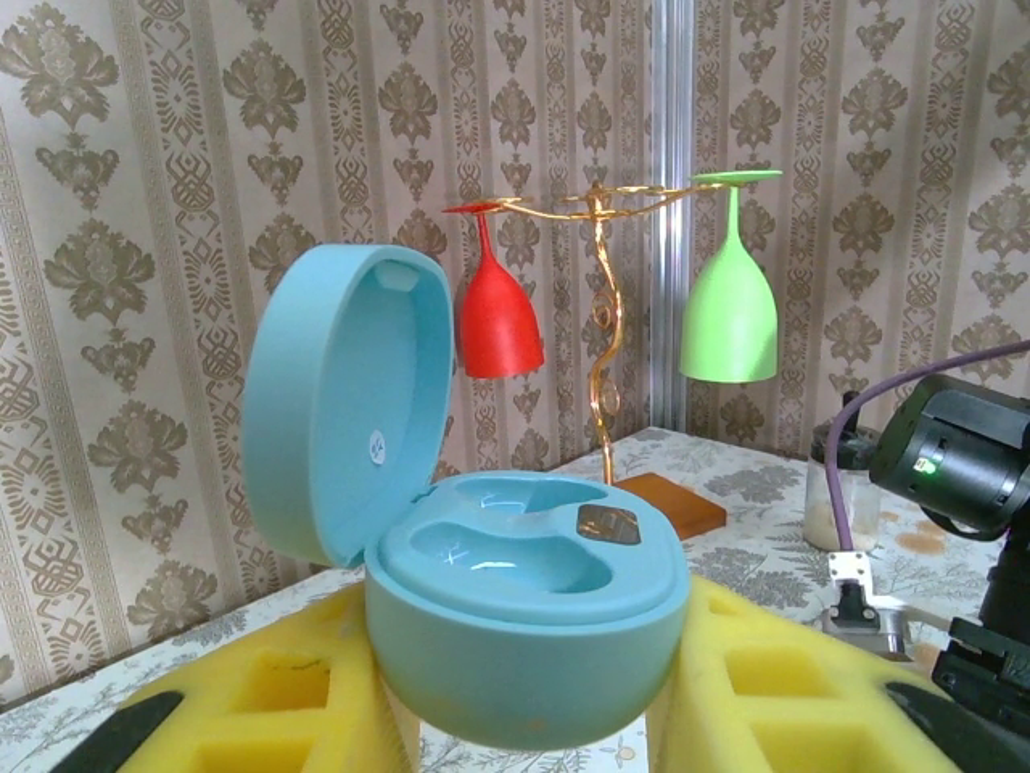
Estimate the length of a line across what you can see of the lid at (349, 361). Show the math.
Actual size ≈ 3.7 cm
Endpoints: (324, 562), (365, 244)
Apparent size = sqrt((365 - 324)^2 + (562 - 244)^2) = 321 px
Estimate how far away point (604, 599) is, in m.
0.062
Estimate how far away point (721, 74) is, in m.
0.827
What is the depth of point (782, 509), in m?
0.674
